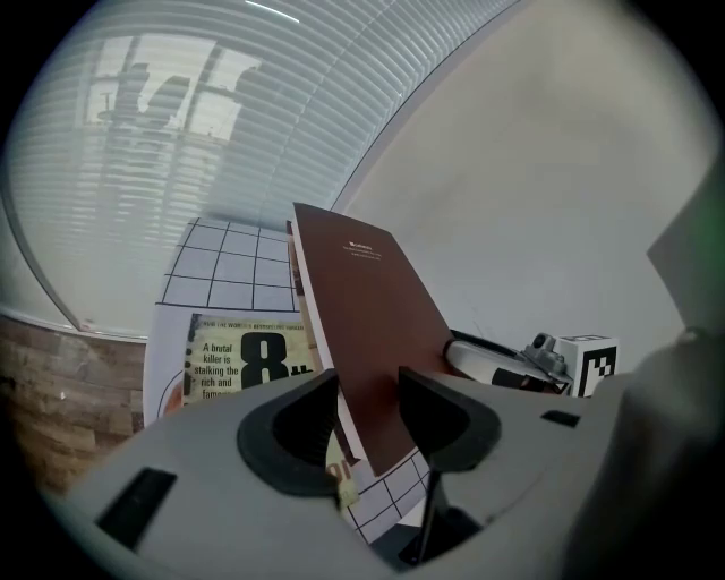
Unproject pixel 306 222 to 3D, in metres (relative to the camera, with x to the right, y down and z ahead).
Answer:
(-0.045, -0.051, 0.124)

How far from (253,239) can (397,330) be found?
0.35 meters

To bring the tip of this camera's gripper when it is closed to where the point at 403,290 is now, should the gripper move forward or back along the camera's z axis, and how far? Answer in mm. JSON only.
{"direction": "forward", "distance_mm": 33}

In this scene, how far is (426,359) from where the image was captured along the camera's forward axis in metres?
0.12

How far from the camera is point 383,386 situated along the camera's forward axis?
0.10 meters

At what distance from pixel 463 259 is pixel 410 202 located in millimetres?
221

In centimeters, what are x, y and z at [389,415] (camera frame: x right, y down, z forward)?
(1.5, 7.7, 8.9)

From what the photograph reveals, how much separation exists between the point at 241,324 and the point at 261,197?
0.29 metres

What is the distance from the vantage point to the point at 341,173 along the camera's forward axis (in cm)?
34.8

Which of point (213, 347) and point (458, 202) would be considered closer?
point (213, 347)

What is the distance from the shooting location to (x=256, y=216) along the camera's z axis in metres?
0.35

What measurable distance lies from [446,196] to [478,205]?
0.10 meters

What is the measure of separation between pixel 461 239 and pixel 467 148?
0.840 feet

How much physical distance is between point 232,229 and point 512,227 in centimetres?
64.9

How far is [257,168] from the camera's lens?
0.27 m

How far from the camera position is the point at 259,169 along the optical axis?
27.1 centimetres

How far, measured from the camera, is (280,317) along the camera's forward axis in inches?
10.00

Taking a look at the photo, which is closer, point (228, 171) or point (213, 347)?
point (213, 347)

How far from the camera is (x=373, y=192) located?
383mm

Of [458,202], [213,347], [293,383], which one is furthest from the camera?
[458,202]

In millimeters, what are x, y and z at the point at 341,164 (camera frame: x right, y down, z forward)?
(-52, -276, 330)

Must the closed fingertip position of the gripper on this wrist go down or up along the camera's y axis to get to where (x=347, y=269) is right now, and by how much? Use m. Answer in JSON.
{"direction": "up", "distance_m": 0.068}

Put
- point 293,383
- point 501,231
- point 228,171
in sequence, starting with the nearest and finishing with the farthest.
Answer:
point 293,383
point 228,171
point 501,231

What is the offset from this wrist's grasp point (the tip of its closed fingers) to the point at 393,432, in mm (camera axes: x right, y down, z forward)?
(9, 33, -26)

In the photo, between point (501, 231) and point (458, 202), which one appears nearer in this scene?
point (501, 231)

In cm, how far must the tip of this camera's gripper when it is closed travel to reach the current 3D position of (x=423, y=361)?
3.6

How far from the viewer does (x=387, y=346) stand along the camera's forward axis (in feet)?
0.37
